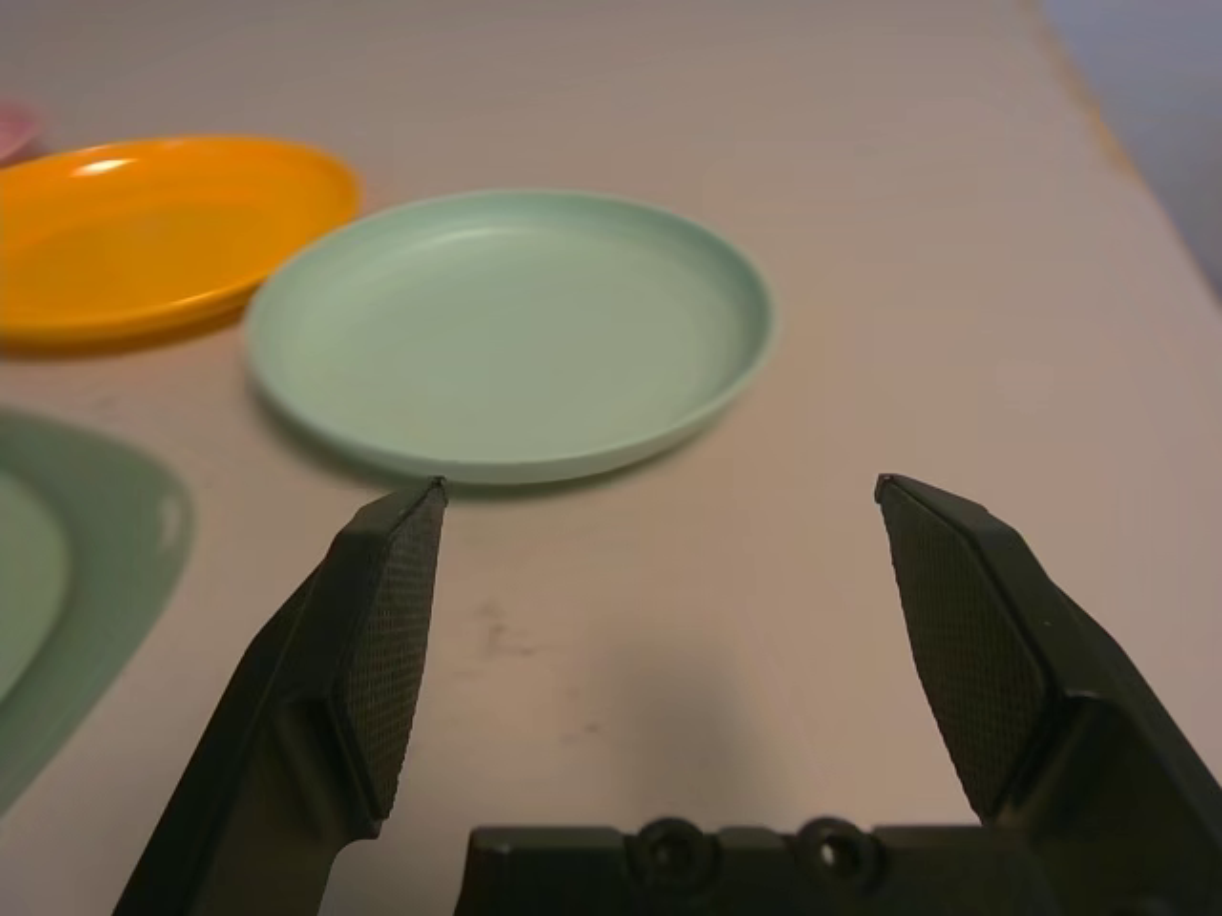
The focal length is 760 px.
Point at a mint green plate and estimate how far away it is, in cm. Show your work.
Position in the image: (499, 334)
Edges: (247, 337), (772, 337)
Size in pixels = 772 - 247 = 525 px
Actual size ~ 18.1 cm
Distance = focal length * actual size / size in pixels = 760 * 18.1 / 525 = 26.2 cm
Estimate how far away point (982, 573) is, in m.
0.090
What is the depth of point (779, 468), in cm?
24.5
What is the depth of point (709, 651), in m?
0.194
